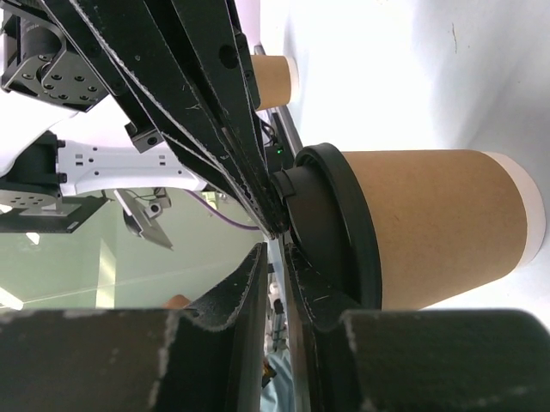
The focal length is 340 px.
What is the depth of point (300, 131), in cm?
49.2
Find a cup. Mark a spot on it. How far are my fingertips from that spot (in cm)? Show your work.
Where the fingertips would meet: pixel (276, 246), depth ~ 14.9 cm
Cup: pixel (434, 225), depth ~ 12.8 cm
Forward = object depth - fingertip depth = 12.8 - 14.9 = -2.1 cm
Right of the fingertips ~ 6.1 cm
Down from the fingertips ~ -1.0 cm
Straight-line distance = sqrt(forward**2 + right**2 + down**2) = sqrt((-2.1)**2 + 6.1**2 + (-1.0)**2) = 6.5 cm
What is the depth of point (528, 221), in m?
0.14
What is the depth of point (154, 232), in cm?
101.4
